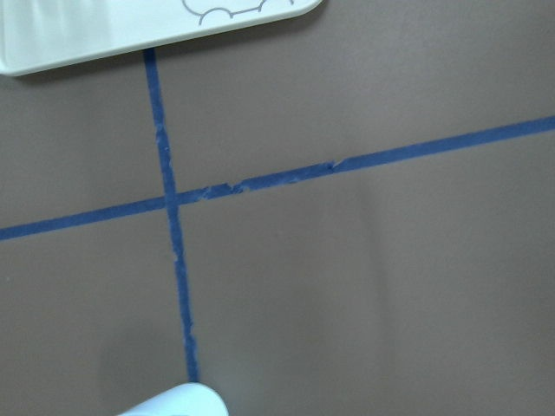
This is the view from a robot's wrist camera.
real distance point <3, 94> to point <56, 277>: 6.7 in
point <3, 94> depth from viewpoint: 13.9 in
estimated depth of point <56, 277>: 13.0 in
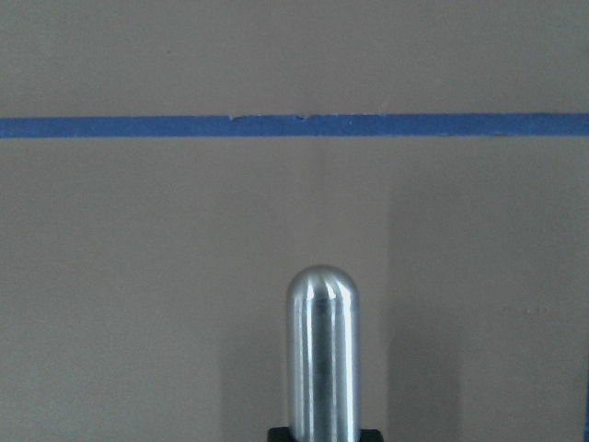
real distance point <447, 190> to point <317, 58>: 3.3 in
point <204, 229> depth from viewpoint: 8.0 in
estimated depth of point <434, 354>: 7.8 in
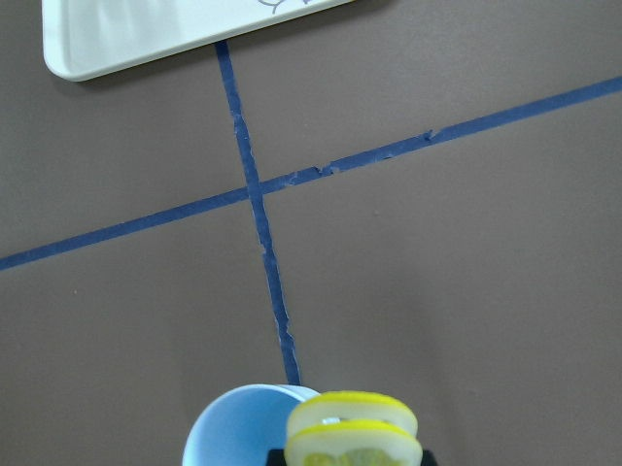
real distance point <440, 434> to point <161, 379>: 7.4 in
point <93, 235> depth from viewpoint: 13.7 in
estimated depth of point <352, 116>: 12.9 in
